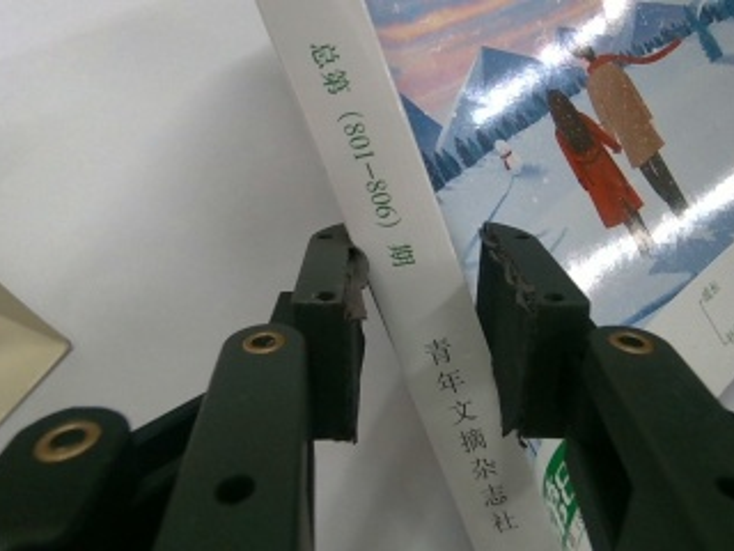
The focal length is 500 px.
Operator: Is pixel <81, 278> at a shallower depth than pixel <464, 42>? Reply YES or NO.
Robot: NO.
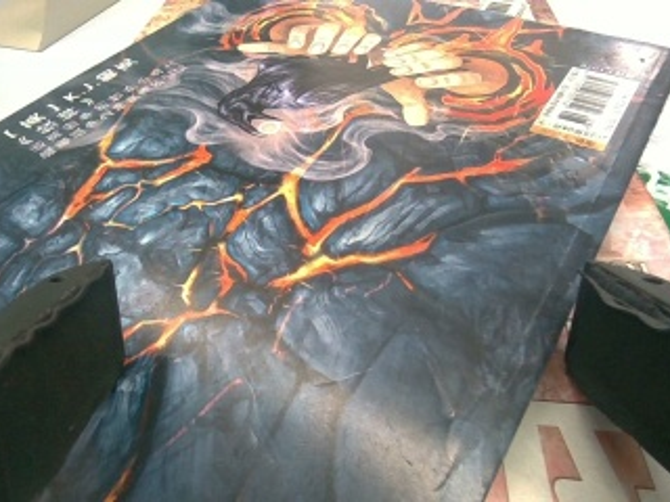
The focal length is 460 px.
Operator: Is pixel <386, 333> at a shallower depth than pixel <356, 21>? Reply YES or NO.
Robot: YES.
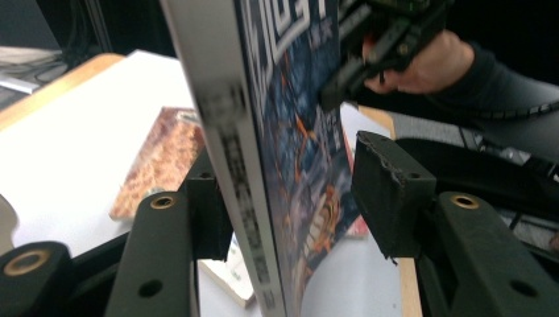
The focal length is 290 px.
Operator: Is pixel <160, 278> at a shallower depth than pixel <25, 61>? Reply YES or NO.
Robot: YES.
